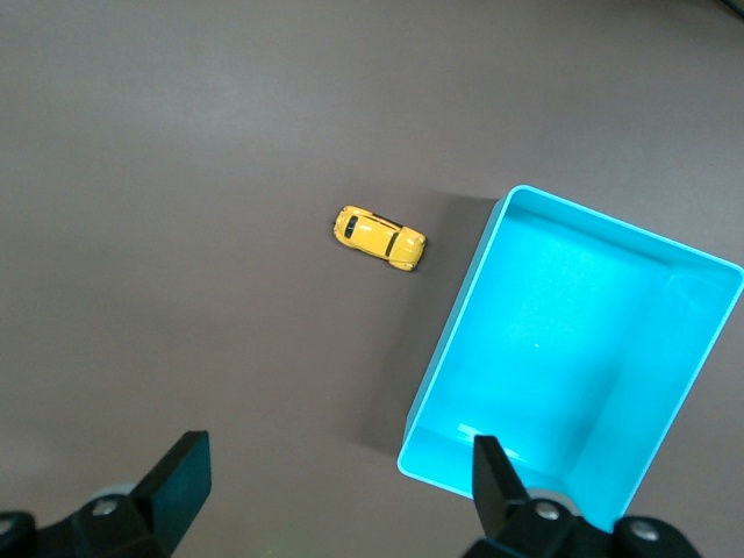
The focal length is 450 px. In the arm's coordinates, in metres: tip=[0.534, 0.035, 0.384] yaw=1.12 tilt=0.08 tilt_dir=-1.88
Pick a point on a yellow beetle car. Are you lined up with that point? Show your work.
Yellow beetle car: at (360, 229)
Spot straight below the gripper: (387, 289)
Gap right in the picture ≈ -0.027 m
Gap up in the picture ≈ 0.072 m
Picture right, in the arm's axes = (cos(yaw), sin(yaw)) = (cos(1.12), sin(1.12)) = (0.436, 0.900)
Picture up, in the arm's axes = (-sin(yaw), cos(yaw)) = (-0.900, 0.436)
Move = gap right * picture right + gap up * picture up = -0.027 * (0.436, 0.900) + 0.072 * (-0.900, 0.436) = (-0.077, 0.007) m
Target = tip + move = (0.534, 0.035) + (-0.077, 0.007) = (0.457, 0.042) m
Distance to move = sqrt((-0.077)^2 + 0.007^2) = 0.077 m
Lined up (within 0.02 m)? 0.077 >= 0.02, so no
